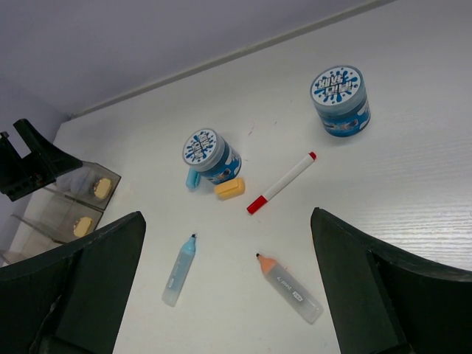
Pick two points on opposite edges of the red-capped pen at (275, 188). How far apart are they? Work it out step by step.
Physical size: about 12.4 cm
Opposite edges: (248, 212), (315, 154)
Apparent size = sqrt((315 - 248)^2 + (212 - 154)^2) = 89 px
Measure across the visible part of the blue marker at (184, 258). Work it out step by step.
Physical size: about 10.4 cm
Opposite edges: (167, 304), (194, 234)
Apparent size = sqrt((194 - 167)^2 + (304 - 234)^2) = 75 px
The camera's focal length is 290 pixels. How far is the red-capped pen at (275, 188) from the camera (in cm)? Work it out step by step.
Distance = focal length * physical size / apparent size = 290 * 12.4 / 89 = 40.4 cm
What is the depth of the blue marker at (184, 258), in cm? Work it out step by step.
Distance = focal length * physical size / apparent size = 290 * 10.4 / 75 = 40.2 cm
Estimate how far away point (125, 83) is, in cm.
75.6
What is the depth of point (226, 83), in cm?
57.0
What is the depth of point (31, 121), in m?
0.803
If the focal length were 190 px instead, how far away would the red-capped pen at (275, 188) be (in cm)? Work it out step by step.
Distance = focal length * physical size / apparent size = 190 * 12.4 / 89 = 26.5 cm
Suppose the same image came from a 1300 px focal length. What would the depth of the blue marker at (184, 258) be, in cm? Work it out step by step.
Distance = focal length * physical size / apparent size = 1300 * 10.4 / 75 = 180.3 cm
